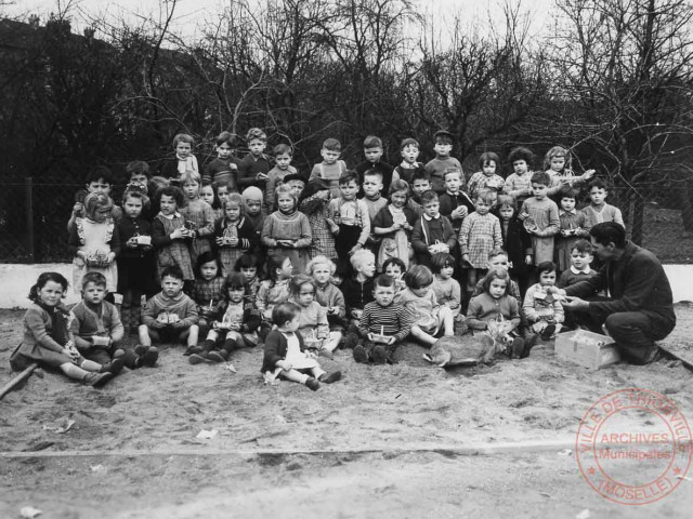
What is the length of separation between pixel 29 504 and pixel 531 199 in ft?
19.3

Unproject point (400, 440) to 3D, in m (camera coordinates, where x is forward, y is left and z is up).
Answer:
(4.45, -0.33, -1.13)

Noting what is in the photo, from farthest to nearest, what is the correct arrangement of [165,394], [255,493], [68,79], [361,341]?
[68,79], [361,341], [165,394], [255,493]

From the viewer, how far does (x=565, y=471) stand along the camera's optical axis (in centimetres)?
399

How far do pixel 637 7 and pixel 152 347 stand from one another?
885cm

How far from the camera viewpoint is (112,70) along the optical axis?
1175 centimetres

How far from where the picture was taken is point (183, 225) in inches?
288

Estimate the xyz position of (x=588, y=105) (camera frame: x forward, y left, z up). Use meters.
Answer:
(11.12, -3.78, 2.41)

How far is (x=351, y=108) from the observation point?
524 inches

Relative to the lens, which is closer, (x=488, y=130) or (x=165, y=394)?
(x=165, y=394)

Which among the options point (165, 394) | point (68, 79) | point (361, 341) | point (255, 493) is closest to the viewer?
point (255, 493)

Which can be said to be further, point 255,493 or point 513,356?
point 513,356

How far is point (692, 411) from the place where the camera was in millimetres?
4976

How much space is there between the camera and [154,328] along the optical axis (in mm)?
6888

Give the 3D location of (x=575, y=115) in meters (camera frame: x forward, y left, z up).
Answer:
(11.15, -3.58, 2.26)

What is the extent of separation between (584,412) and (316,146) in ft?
28.6

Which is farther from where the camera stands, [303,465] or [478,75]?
[478,75]

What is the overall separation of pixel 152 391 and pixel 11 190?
5.42 metres

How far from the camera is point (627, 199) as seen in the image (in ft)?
32.4

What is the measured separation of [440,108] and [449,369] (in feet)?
28.0

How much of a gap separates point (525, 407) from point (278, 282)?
2896mm

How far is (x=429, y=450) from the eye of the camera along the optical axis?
167 inches

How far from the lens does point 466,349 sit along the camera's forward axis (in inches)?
248
